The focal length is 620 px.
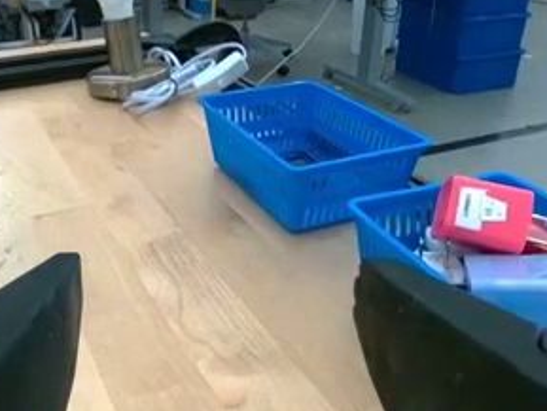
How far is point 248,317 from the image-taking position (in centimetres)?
35.7

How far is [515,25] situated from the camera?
3.11m

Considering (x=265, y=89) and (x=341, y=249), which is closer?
(x=341, y=249)

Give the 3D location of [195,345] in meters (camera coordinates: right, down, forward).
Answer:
(-0.043, 0.075, 0.332)

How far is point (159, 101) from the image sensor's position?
2.101 feet

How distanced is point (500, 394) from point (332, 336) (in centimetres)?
27.9

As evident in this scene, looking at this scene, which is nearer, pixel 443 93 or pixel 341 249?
pixel 341 249

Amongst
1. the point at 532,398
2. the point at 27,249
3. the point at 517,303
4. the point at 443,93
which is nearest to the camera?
the point at 532,398

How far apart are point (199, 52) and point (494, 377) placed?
72.0cm

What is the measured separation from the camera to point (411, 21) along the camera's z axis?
10.595 feet

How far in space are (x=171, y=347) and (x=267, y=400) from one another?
6.0 centimetres

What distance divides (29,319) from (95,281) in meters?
0.31

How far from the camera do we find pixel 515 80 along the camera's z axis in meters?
3.33

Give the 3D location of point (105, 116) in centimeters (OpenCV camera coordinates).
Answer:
(-17.7, -9.3, 61.9)

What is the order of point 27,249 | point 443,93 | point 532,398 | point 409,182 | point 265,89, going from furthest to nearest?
point 443,93, point 265,89, point 409,182, point 27,249, point 532,398

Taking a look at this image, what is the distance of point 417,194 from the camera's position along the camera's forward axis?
374 mm

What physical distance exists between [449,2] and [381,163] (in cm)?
282.6

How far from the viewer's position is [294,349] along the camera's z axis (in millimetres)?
336

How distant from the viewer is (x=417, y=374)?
90 mm

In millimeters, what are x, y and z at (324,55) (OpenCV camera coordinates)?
(272, -844, 3517)

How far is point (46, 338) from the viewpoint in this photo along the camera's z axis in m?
0.08

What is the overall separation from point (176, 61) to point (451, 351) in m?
0.65

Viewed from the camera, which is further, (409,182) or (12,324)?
(409,182)
